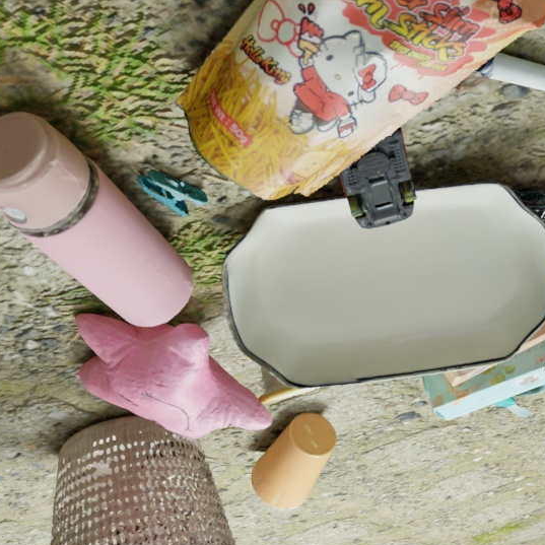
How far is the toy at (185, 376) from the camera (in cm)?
83.8
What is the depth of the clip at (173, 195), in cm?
66.1
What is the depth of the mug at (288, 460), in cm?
112.0
